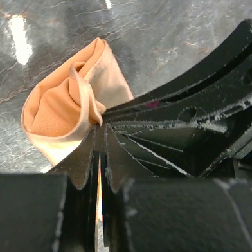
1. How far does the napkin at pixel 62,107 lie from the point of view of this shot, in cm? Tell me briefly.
The napkin at pixel 62,107 lies at roughly 14.6 centimeters from the camera.
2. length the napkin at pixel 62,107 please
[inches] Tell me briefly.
The longest measurement of the napkin at pixel 62,107 is around 2.9 inches.
